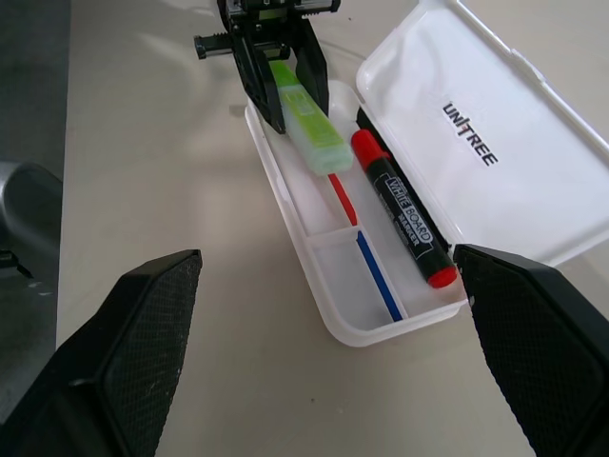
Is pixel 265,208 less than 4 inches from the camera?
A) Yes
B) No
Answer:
B) No
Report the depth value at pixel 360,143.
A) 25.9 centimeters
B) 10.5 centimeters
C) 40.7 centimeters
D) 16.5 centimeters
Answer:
A) 25.9 centimeters
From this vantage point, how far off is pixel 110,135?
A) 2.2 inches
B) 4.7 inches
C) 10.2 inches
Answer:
C) 10.2 inches
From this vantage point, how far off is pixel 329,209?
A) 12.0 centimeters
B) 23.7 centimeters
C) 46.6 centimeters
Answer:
B) 23.7 centimeters
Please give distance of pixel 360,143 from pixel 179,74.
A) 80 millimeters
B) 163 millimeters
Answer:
B) 163 millimeters
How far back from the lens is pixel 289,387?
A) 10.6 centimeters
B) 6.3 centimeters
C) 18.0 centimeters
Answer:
C) 18.0 centimeters
